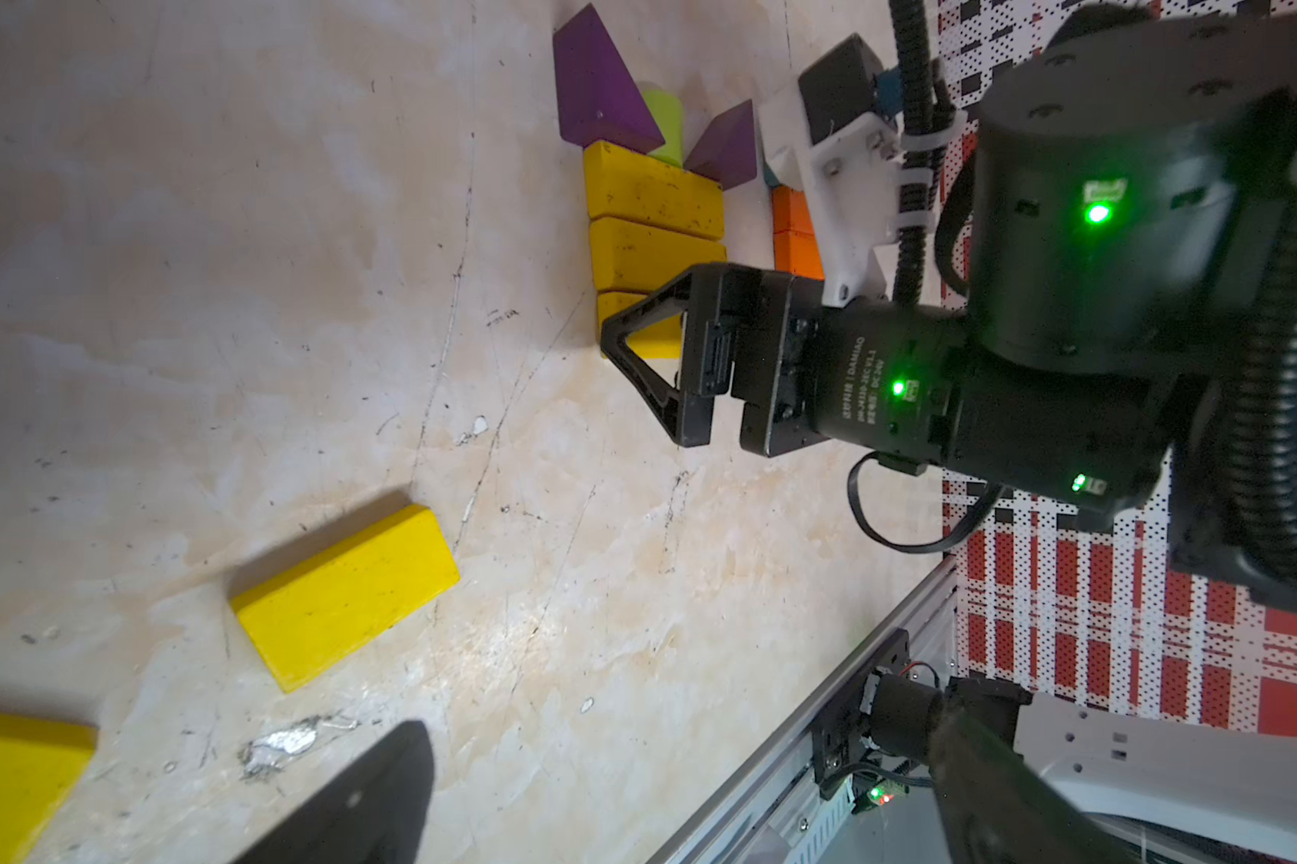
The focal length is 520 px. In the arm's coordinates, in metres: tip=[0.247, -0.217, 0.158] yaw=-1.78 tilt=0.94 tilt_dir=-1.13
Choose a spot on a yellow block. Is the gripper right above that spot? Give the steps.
Yellow block: at (312, 613)
Going straight down, the gripper lands at: (406, 620)
Offset right in the picture: about -0.028 m
Offset up in the picture: about 0.007 m
Picture right, in the arm's axes = (cos(yaw), sin(yaw)) = (cos(-1.78), sin(-1.78)) = (-0.208, -0.978)
Picture up, in the arm's axes = (-sin(yaw), cos(yaw)) = (0.978, -0.208)
Move = offset right * picture right + offset up * picture up = -0.028 * (-0.208, -0.978) + 0.007 * (0.978, -0.208) = (0.013, 0.026) m
Target = tip + move = (0.247, -0.217) + (0.013, 0.026) = (0.260, -0.191) m
Distance to move = sqrt(0.013^2 + 0.026^2) = 0.029 m
Lined up (within 0.02 m)? 0.029 >= 0.02, so no
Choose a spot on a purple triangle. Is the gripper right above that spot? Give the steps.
Purple triangle: at (600, 101)
Going straight down, the gripper lands at: (406, 620)
Offset right in the picture: about 0.063 m
Offset up in the picture: about 0.198 m
Picture right, in the arm's axes = (cos(yaw), sin(yaw)) = (cos(-1.78), sin(-1.78)) = (-0.208, -0.978)
Picture up, in the arm's axes = (-sin(yaw), cos(yaw)) = (0.978, -0.208)
Move = offset right * picture right + offset up * picture up = 0.063 * (-0.208, -0.978) + 0.198 * (0.978, -0.208) = (0.181, -0.103) m
Target = tip + move = (0.247, -0.217) + (0.181, -0.103) = (0.428, -0.320) m
Distance to move = sqrt(0.181^2 + (-0.103)^2) = 0.208 m
Lined up (within 0.02 m)? 0.208 >= 0.02, so no
